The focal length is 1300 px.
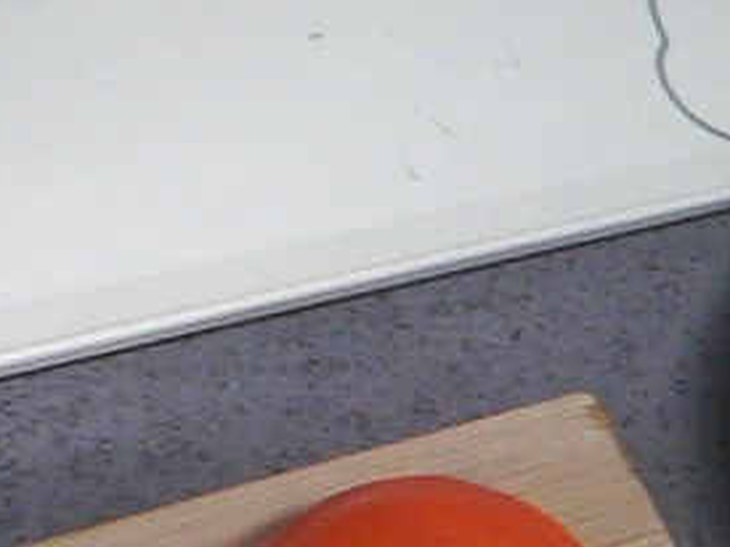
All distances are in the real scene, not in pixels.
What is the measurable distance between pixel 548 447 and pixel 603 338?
0.048 m

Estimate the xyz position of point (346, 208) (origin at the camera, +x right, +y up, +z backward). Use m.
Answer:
(-0.005, 0.016, -0.317)

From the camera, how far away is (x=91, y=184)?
0.306 metres

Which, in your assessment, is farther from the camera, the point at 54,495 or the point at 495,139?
the point at 495,139

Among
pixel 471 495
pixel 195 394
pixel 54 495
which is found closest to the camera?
pixel 471 495

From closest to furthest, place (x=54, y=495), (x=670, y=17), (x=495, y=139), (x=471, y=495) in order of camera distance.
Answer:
1. (x=471, y=495)
2. (x=54, y=495)
3. (x=495, y=139)
4. (x=670, y=17)

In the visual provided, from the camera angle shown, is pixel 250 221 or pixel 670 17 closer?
pixel 250 221

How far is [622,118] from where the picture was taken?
1.165 feet

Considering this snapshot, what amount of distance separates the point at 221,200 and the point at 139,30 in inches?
2.23

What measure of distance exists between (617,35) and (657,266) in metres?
0.074

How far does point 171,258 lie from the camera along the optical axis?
0.978ft

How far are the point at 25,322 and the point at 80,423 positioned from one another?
0.026 m

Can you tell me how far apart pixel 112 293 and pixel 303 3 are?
0.354 feet

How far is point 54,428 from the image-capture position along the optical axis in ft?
0.894

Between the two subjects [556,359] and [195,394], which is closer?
[195,394]

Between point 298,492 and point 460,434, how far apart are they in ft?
0.126

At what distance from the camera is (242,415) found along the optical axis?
284 mm

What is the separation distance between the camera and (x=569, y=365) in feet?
1.024

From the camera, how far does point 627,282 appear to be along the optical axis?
0.329m

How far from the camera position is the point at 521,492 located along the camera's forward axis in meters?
0.273

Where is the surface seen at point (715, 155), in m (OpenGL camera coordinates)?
(0.091, 0.031, -0.354)

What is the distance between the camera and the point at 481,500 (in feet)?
0.723

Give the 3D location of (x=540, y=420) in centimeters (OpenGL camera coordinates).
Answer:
(3.7, -3.2, -28.3)
